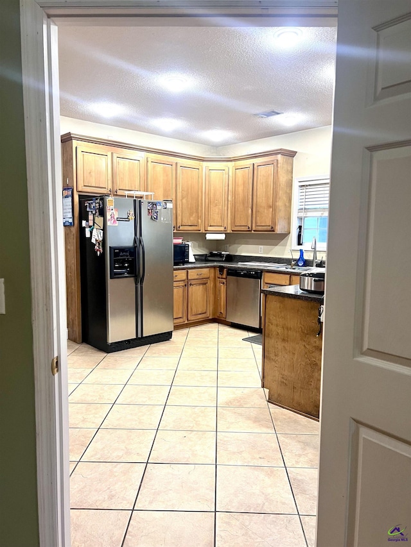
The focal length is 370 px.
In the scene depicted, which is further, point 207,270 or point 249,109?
point 207,270

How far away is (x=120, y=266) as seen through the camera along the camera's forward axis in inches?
165

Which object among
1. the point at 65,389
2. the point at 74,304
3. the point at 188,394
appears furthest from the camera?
the point at 74,304

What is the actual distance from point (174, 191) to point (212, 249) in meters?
1.42

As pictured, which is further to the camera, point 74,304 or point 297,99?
point 74,304

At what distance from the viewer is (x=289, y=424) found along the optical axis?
8.73ft

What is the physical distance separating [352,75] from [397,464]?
44.0 inches

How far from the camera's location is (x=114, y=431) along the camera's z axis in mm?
2551

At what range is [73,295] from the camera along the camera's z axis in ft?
14.7

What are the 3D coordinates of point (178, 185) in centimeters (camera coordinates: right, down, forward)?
(-39, -127, 530)

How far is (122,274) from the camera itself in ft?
13.8

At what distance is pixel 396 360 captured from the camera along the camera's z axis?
1023 millimetres

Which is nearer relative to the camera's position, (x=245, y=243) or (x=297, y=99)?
(x=297, y=99)

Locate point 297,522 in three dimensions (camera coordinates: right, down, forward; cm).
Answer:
(44, 119, 175)

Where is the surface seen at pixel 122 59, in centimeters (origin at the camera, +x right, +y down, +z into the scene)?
(-67, -173, 297)

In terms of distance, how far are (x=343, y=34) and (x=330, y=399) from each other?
110 cm

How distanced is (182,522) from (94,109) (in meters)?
4.13

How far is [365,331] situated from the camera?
108 cm

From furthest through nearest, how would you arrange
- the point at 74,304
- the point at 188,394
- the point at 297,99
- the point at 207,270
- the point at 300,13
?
the point at 207,270
the point at 74,304
the point at 297,99
the point at 188,394
the point at 300,13

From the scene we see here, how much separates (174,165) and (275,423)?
12.4ft

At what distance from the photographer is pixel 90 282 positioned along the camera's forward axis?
4.33 metres

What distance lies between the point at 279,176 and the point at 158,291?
2276mm

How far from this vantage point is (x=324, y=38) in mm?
2574
